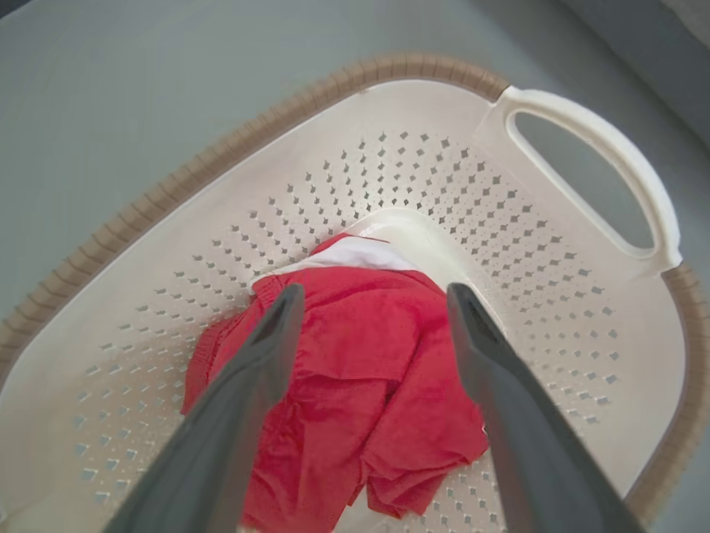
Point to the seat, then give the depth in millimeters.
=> The camera can't see the seat from here.
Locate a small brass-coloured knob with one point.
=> I can't tell, because I don't see any small brass-coloured knob.
